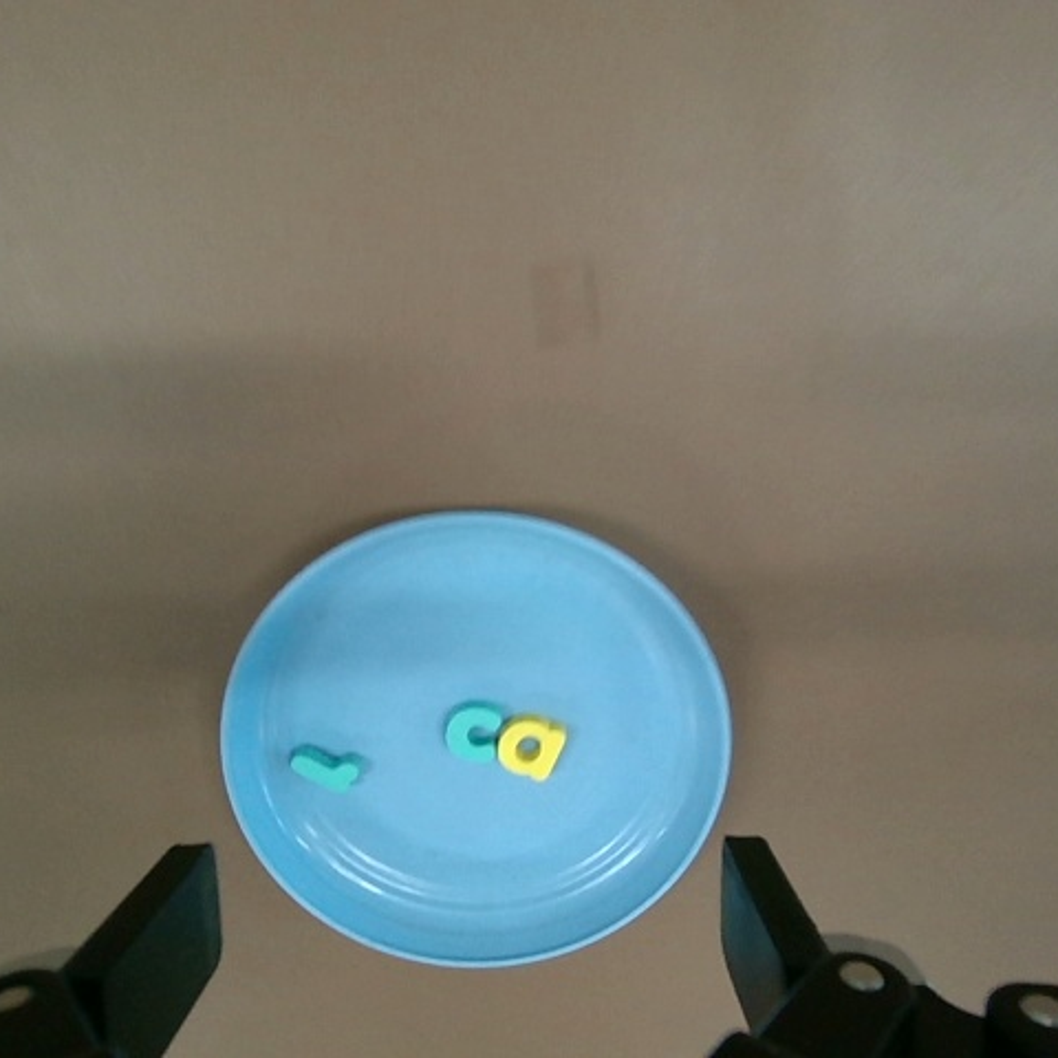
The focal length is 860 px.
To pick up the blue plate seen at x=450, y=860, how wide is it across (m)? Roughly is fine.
0.20 meters
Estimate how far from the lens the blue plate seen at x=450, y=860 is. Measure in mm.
365 millimeters
